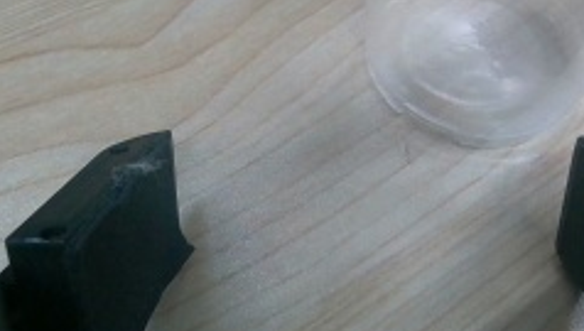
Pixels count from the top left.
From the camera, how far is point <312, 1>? approx. 136 mm
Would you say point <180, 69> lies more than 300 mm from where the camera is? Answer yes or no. no
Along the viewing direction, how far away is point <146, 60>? approx. 130 mm
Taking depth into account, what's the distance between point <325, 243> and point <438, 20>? approx. 61 mm
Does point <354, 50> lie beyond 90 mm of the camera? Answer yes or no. yes
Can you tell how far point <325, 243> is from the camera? approx. 109 mm
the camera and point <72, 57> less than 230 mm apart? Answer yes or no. yes
